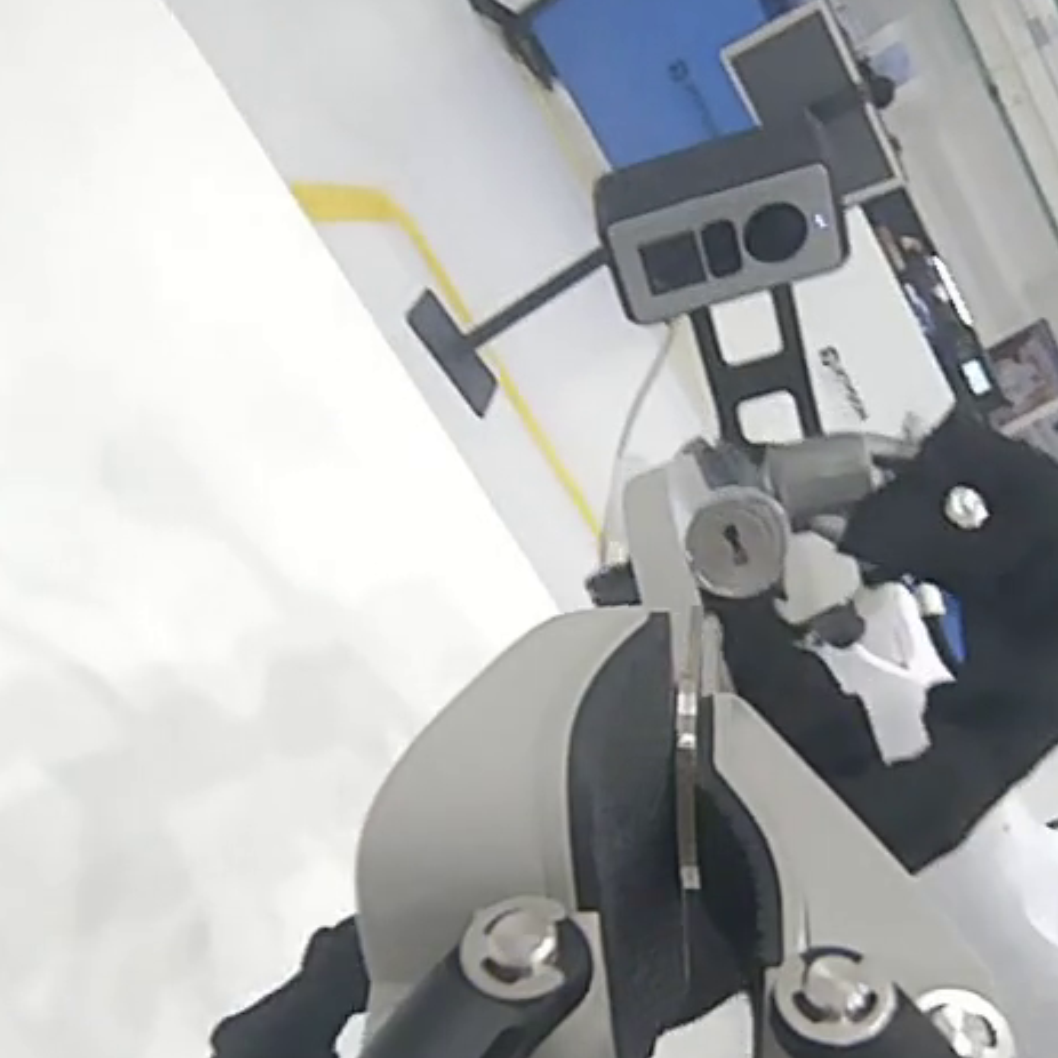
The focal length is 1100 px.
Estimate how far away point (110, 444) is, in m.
0.439
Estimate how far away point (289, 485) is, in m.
0.539
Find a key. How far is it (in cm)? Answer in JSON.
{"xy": [684, 762], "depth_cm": 13.0}
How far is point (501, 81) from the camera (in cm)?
401.8
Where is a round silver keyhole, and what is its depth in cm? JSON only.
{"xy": [734, 544], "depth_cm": 20.5}
